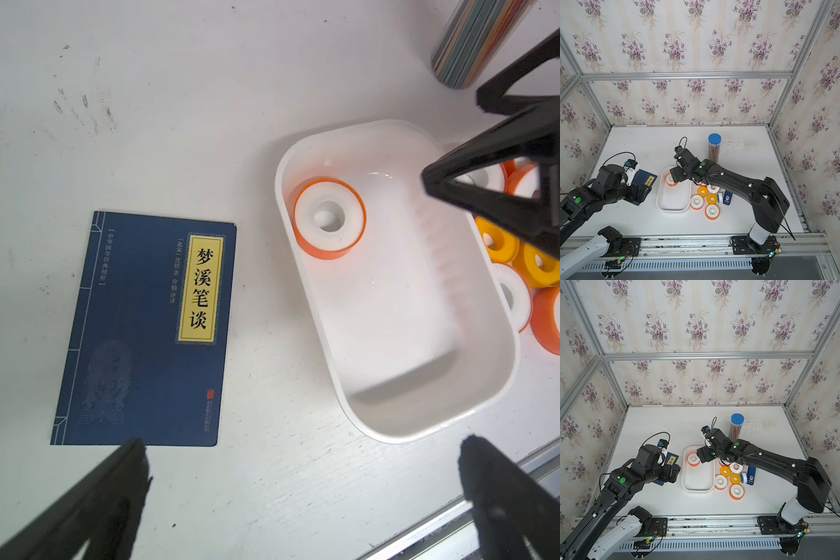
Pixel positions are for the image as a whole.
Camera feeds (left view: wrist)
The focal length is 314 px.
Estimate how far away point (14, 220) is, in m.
0.282
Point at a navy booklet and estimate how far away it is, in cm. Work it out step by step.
Position in the image: (147, 329)
Edge pixels: (72, 327), (227, 341)
Span in the image = √((227 - 72)² + (341 - 327)²) = 156 px
Actual span ≈ 12.7 cm
Depth = focal length · actual span / span in the image = 314 · 12.7 / 156 = 25.6 cm
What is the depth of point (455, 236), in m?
0.290
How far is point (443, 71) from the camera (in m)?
0.381
